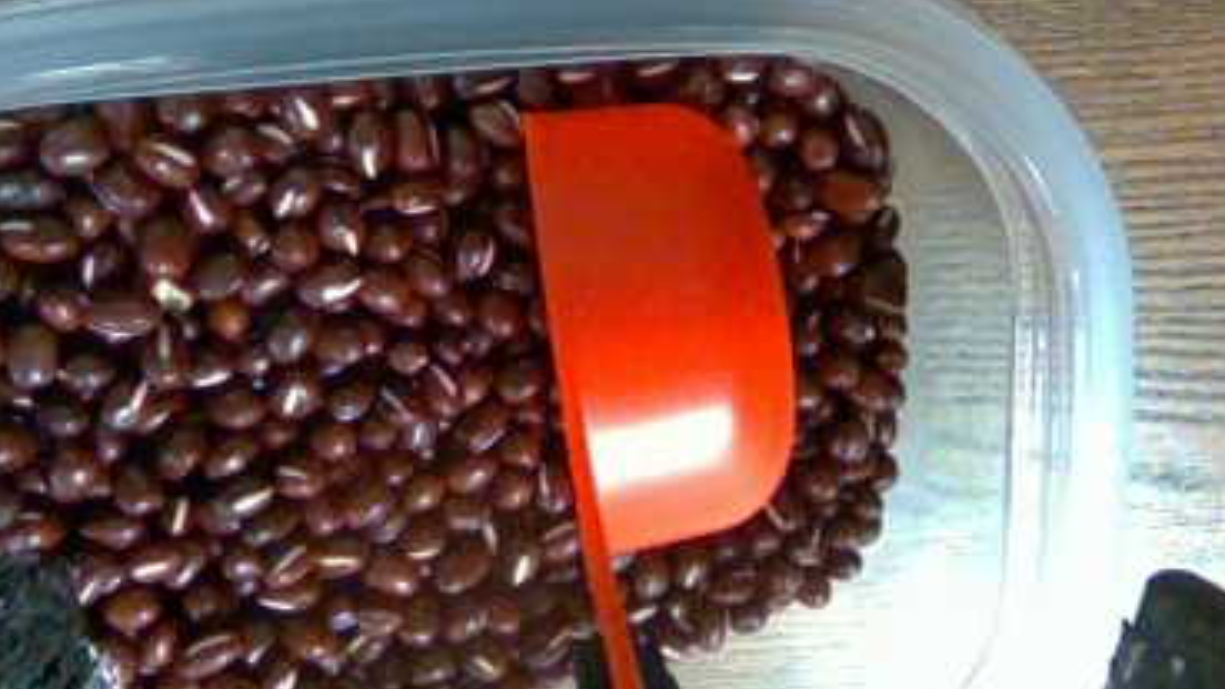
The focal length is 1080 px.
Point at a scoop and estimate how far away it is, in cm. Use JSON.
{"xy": [667, 307], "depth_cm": 12.7}
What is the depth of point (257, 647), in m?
0.144
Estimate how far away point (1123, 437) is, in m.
0.119
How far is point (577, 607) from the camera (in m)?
0.156
